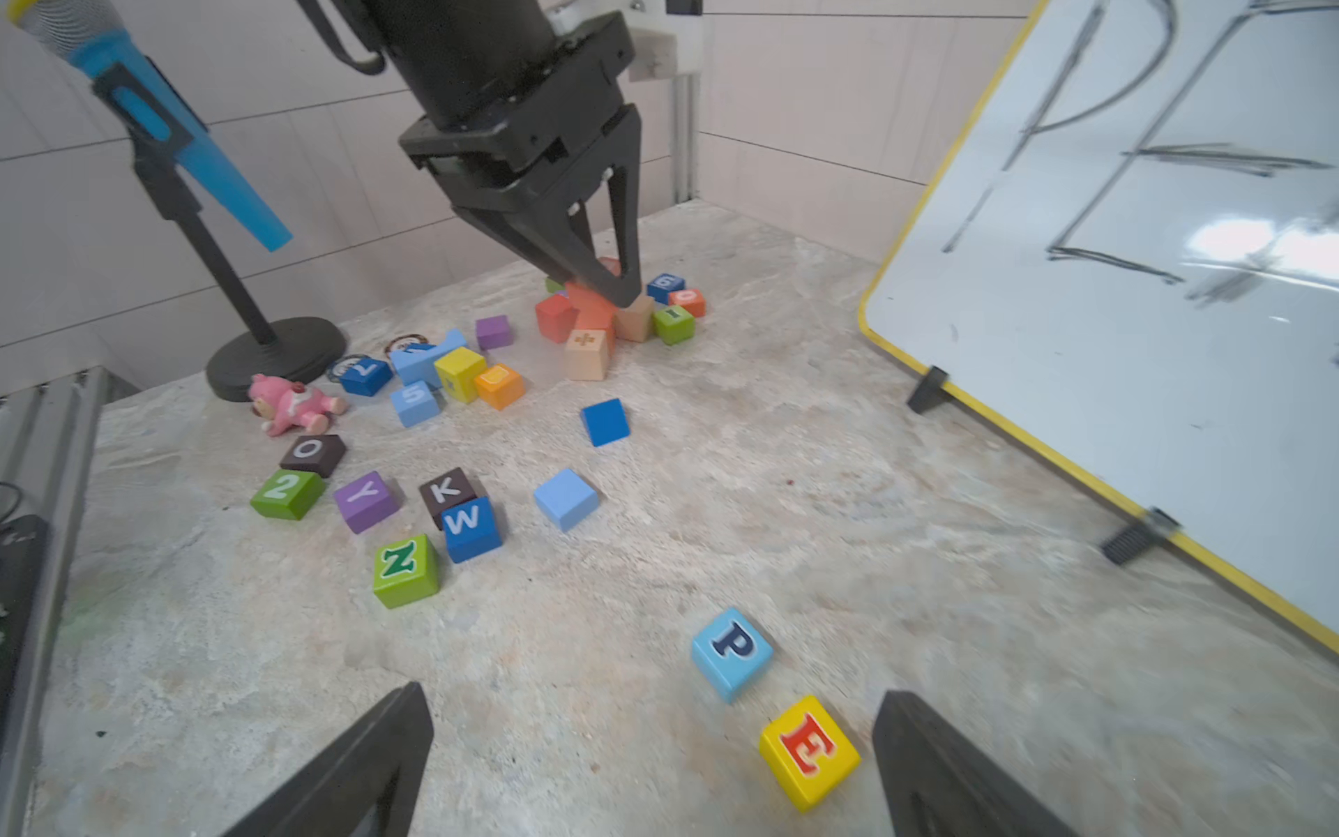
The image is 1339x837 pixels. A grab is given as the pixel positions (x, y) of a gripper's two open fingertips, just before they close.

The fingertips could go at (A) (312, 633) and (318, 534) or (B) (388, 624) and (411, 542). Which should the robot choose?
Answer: B

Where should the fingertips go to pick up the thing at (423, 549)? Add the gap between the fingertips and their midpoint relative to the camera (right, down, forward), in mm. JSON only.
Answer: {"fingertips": [[366, 592], [455, 562]], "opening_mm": 52, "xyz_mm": [-143, 74, 284]}

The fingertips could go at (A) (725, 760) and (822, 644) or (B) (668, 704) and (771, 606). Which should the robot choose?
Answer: B

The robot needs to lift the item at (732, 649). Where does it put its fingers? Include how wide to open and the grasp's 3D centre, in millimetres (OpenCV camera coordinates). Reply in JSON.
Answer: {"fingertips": [[691, 697], [766, 627]], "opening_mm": 52, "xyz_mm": [42, 101, 237]}

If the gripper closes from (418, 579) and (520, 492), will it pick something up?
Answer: No

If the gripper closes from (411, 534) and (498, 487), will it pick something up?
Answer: Yes

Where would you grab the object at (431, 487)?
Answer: [[404, 514], [523, 522]]

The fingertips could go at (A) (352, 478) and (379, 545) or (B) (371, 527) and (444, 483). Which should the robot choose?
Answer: A

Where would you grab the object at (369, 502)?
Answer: [[330, 529], [406, 485]]

